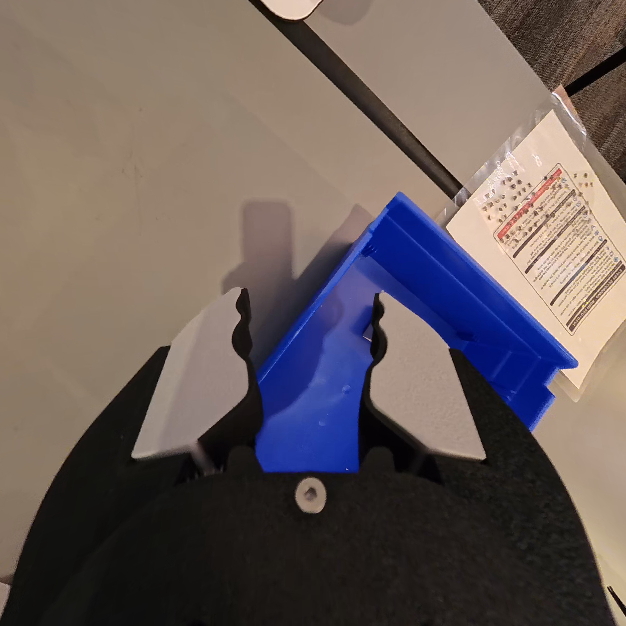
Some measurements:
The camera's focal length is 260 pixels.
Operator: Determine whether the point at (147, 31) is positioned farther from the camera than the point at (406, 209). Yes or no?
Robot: Yes.
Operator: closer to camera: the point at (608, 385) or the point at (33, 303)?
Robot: The point at (33, 303).
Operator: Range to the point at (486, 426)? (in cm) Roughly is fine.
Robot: 7 centimeters.
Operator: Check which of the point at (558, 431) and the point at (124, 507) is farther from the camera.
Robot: The point at (558, 431).
